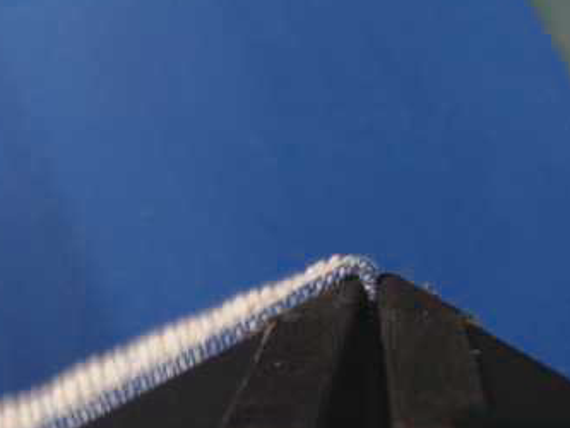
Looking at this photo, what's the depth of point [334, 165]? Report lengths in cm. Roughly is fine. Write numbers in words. Thirty-nine centimetres.
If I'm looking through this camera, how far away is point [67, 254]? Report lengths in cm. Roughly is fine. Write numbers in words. Thirty-seven centimetres.
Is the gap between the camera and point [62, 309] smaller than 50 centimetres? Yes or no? Yes.
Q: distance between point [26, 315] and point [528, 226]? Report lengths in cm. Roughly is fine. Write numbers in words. Seventeen centimetres.
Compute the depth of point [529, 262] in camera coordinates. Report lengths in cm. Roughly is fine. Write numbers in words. Thirty-seven centimetres.
